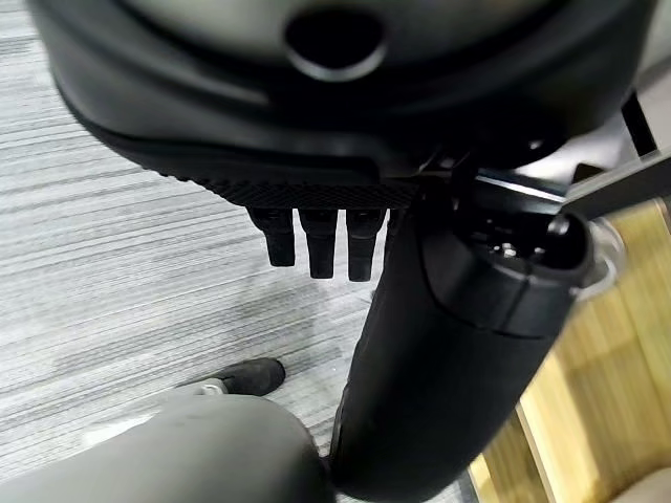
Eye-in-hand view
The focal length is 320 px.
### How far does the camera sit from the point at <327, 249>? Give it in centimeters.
18.7

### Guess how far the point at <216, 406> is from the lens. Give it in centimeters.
9.7

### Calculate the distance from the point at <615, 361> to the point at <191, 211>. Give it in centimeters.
65.9

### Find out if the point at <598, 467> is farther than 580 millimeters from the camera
No

